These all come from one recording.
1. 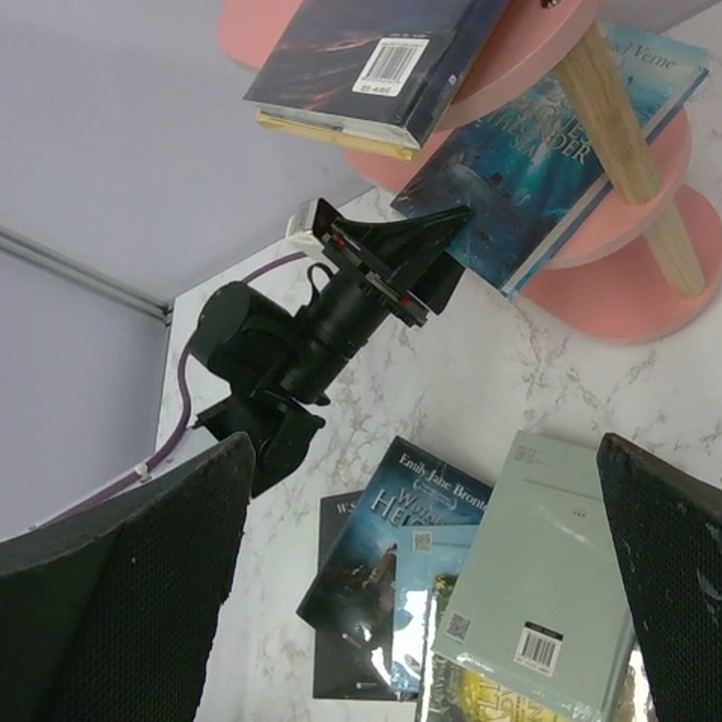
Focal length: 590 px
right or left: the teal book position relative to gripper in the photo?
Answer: Right.
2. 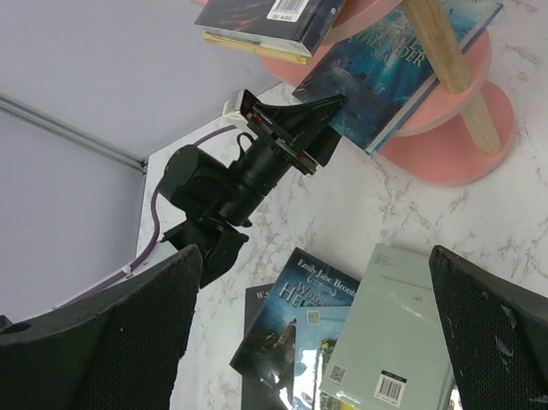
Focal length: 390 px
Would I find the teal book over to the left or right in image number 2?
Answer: Right.
